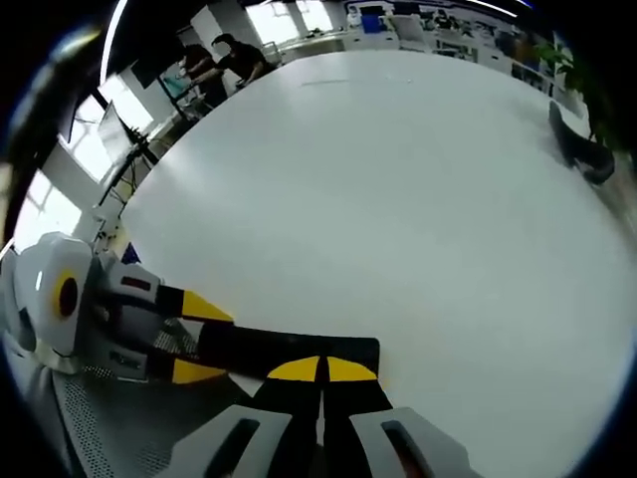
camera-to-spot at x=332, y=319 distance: 5.9 inches
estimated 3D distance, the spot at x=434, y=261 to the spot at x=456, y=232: 1.4 inches
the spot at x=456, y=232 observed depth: 5.9 inches
